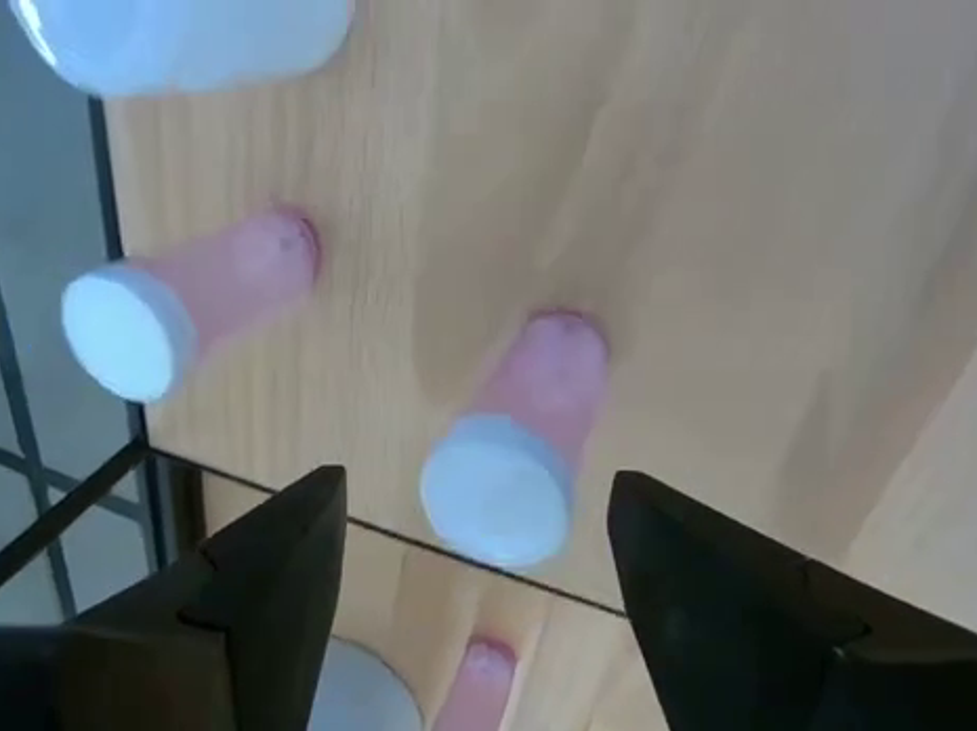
Which side edge of the image, right or left, would the low light-wood shelf board at pixel (x=715, y=171) reach if pushed sideways along the longest route out?
Answer: left
Without any mirroring error, which side of the gripper does the pink bottle at pixel (x=154, y=307) show up on in the camera image, left or right?
Answer: left
To bring the low light-wood shelf board at pixel (x=715, y=171) to the middle of the view, should the image content be dragged left or right?
Answer: left
